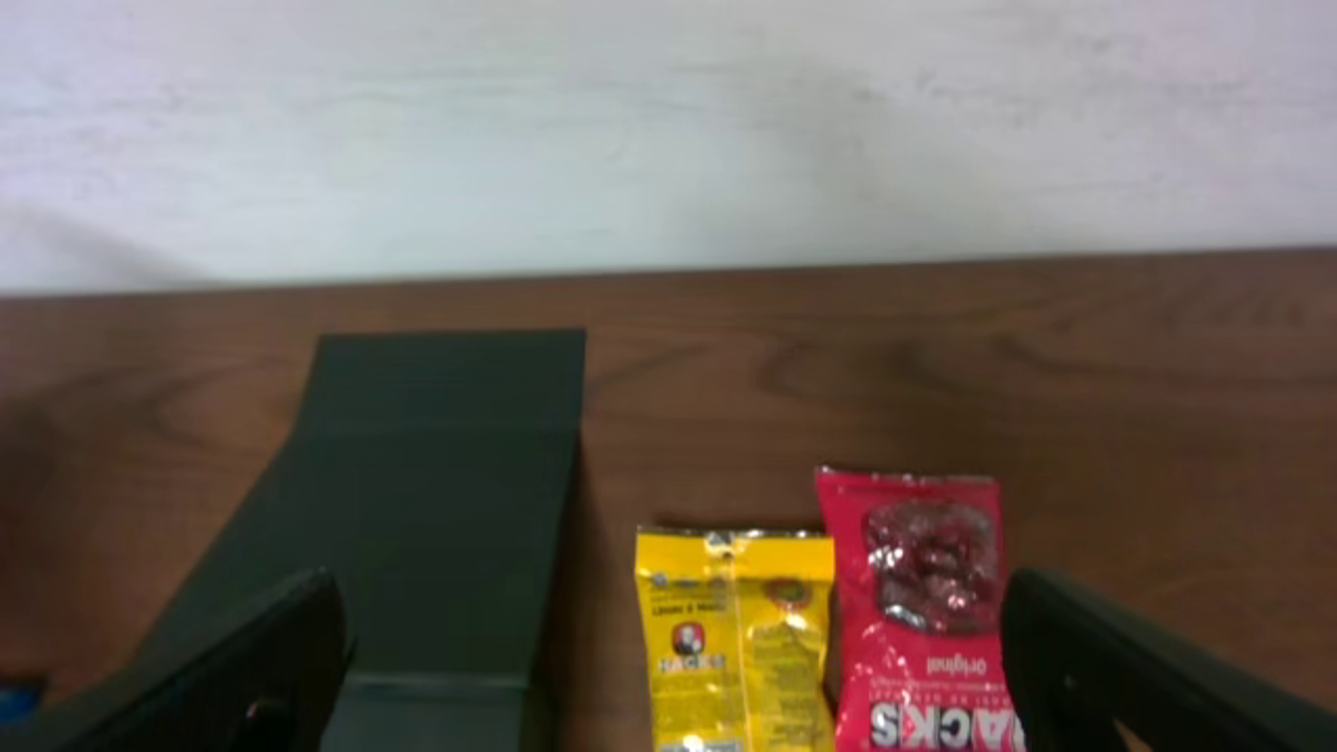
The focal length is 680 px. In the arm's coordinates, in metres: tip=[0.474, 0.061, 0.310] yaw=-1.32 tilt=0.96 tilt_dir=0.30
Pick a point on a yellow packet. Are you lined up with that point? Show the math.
Yellow packet: at (732, 585)
Where the gripper would land if lowered straight down: (704, 727)
Offset right in the image ~ 0.017 m
Offset up in the image ~ 0.071 m
Image right, in the arm's axes = (cos(yaw), sin(yaw)) = (cos(-1.32), sin(-1.32)) = (0.248, -0.969)
Image up, in the arm's axes = (-sin(yaw), cos(yaw)) = (0.969, 0.248)
Move = offset right * image right + offset up * image up = 0.017 * (0.248, -0.969) + 0.071 * (0.969, 0.248) = (0.073, 0.001) m
New position = tip + move = (0.474, 0.061) + (0.073, 0.001) = (0.547, 0.062) m
Distance to move = sqrt(0.073**2 + 0.001**2) = 0.073 m
Lined up (within 0.02 m)? 0.073 >= 0.02, so no
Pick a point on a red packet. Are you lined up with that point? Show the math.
Red packet: at (911, 525)
Where the gripper would land if lowered straight down: (704, 727)
Offset right in the image ~ 0.120 m
Offset up in the image ~ 0.102 m
Image right, in the arm's axes = (cos(yaw), sin(yaw)) = (cos(-1.32), sin(-1.32)) = (0.248, -0.969)
Image up, in the arm's axes = (-sin(yaw), cos(yaw)) = (0.969, 0.248)
Move = offset right * image right + offset up * image up = 0.120 * (0.248, -0.969) + 0.102 * (0.969, 0.248) = (0.129, -0.091) m
New position = tip + move = (0.474, 0.061) + (0.129, -0.091) = (0.603, -0.030) m
Distance to move = sqrt(0.129**2 + (-0.091)**2) = 0.158 m
Lined up (within 0.02 m)? 0.158 >= 0.02, so no
